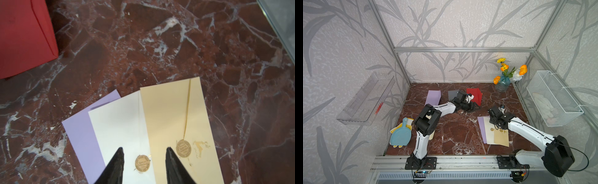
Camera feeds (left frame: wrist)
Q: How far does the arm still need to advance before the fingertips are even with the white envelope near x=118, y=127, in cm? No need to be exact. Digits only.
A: 7
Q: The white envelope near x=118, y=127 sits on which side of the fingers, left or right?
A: left
